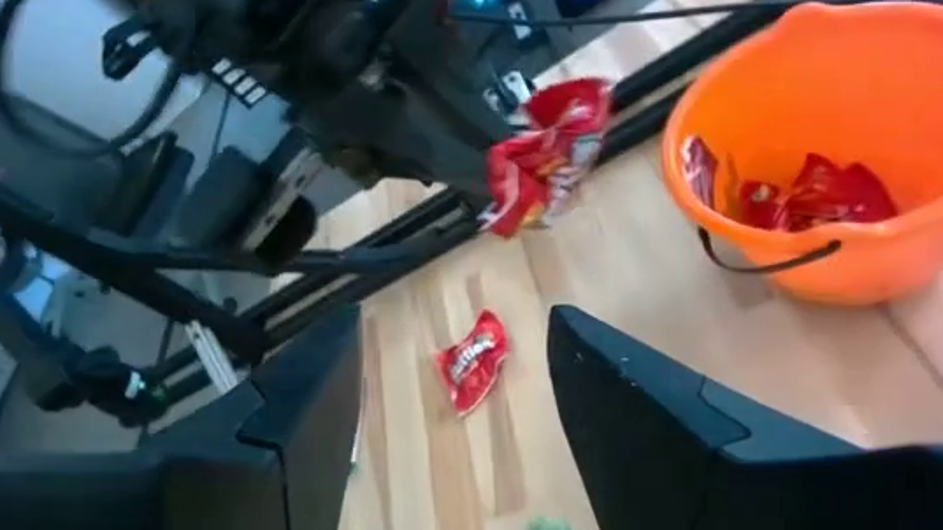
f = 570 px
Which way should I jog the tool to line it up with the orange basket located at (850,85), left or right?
Should be right.
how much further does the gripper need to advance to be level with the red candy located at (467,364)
34.4 centimetres forward.
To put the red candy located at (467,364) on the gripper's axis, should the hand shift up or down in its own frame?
It's down.
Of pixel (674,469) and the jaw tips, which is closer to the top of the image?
The jaw tips are nearer the top of the image than pixel (674,469).
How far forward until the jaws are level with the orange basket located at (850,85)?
Still 27.5 centimetres.
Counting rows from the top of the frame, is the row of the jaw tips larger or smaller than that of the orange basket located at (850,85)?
The row number is larger for the jaw tips.
